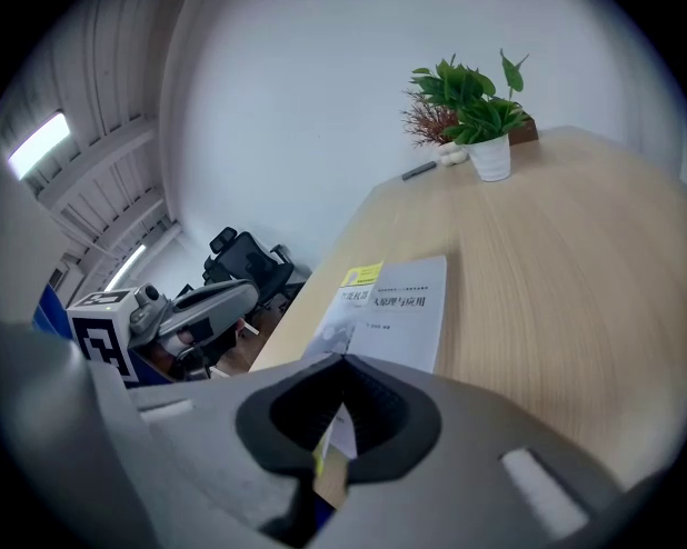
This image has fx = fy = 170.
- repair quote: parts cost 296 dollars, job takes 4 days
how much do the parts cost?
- the parts cost 296 dollars.
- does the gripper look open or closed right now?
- mostly closed, with a small gap
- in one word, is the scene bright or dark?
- bright
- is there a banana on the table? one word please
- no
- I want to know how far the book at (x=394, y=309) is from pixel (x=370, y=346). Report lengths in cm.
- ~5.7 cm
